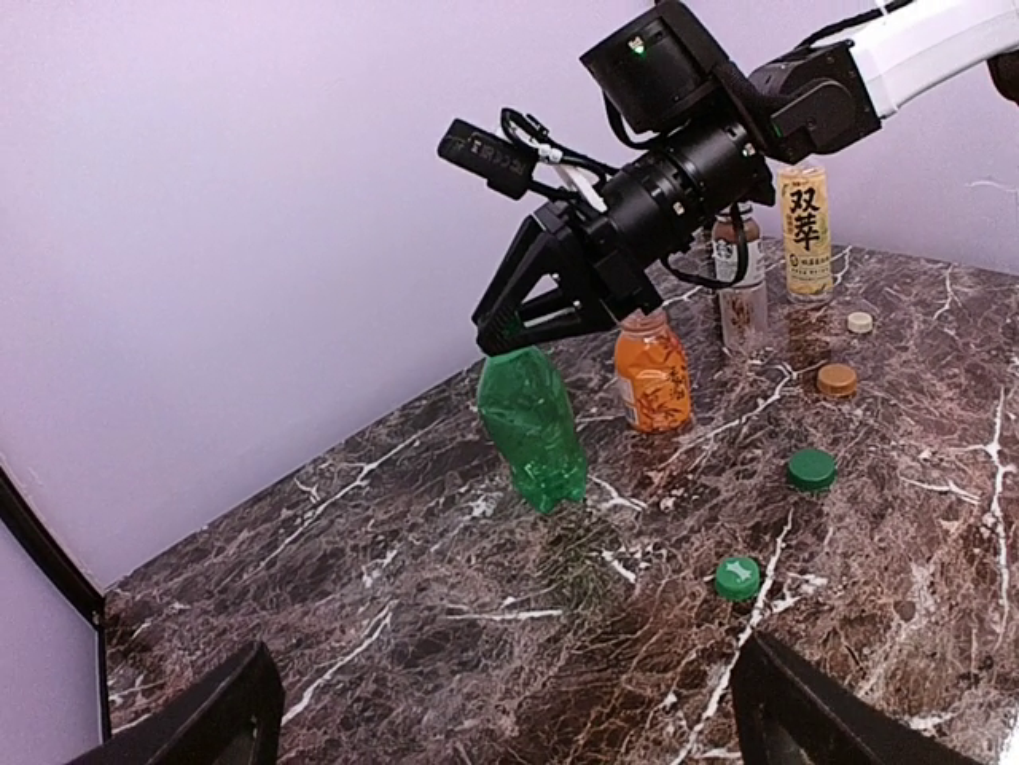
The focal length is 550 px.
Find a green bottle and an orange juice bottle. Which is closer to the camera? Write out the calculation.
Green bottle: at (526, 410), depth: about 36.1 cm
Orange juice bottle: at (653, 375), depth: about 45.5 cm
Comparison: 36.1 < 45.5
Closer to the camera: green bottle
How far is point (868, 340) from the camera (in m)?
0.505
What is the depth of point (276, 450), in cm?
63.1
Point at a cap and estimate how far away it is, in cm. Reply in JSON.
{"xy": [737, 577], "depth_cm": 31.3}
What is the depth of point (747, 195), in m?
0.293
